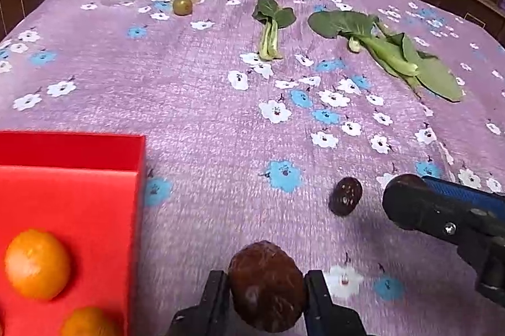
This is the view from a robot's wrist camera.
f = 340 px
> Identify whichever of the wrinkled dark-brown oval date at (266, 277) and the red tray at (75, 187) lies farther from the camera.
It's the red tray.
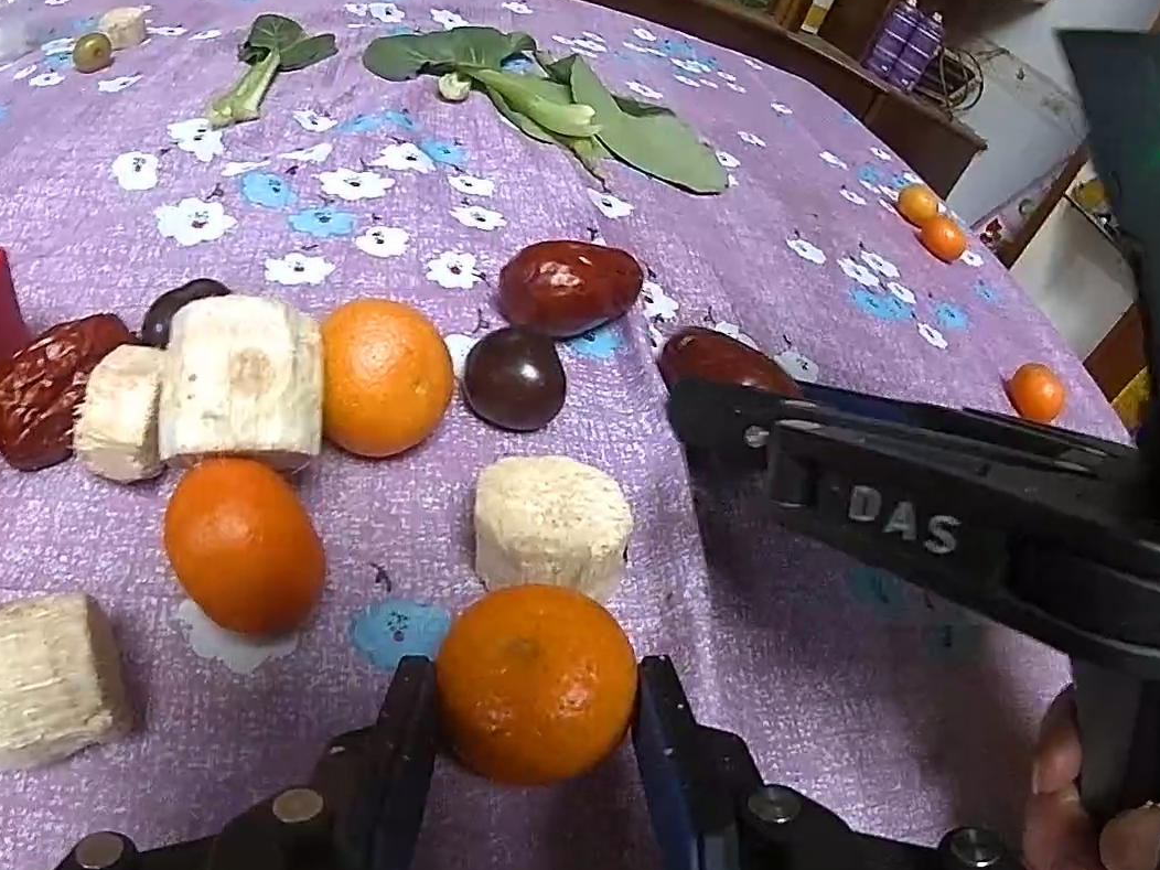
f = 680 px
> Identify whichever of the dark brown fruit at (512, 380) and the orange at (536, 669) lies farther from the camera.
It's the dark brown fruit.
